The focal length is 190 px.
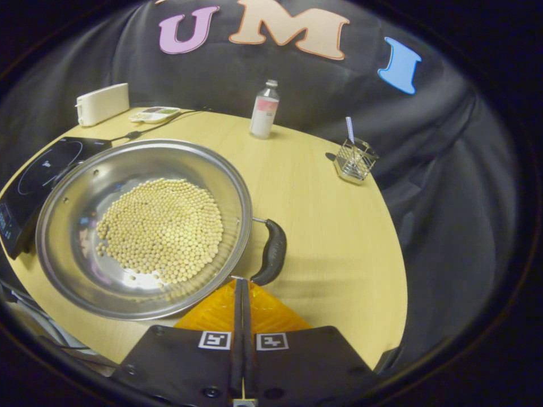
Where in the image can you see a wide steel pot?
(70, 226)

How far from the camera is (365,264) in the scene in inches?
10.18

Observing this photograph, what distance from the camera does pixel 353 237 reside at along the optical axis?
0.30 meters

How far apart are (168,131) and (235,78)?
1.080ft

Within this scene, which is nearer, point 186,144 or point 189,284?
point 189,284

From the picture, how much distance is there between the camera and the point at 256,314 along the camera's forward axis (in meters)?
0.09

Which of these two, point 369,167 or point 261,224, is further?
point 369,167

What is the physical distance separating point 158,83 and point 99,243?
751mm

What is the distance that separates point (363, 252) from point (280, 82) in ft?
1.99

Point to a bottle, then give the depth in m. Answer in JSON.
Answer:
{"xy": [264, 110], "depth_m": 0.422}

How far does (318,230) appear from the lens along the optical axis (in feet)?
0.94

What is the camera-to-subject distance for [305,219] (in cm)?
29.7

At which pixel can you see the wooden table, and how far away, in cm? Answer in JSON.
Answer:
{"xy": [336, 237], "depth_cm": 28.6}

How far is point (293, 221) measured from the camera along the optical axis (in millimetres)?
286

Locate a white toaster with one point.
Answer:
(103, 103)

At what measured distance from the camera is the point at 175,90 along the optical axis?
518 mm

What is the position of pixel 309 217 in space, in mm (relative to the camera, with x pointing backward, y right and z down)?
(-302, 64, 27)

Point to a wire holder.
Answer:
(354,160)

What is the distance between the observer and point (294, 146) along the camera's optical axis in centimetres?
50.7

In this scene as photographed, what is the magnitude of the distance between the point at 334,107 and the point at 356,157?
0.969 feet

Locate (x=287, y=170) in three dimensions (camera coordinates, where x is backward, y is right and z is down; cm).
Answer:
(-39.4, 3.5, -8.2)

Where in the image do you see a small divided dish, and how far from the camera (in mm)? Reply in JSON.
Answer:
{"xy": [155, 114], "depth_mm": 445}

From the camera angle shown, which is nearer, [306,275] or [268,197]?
[306,275]
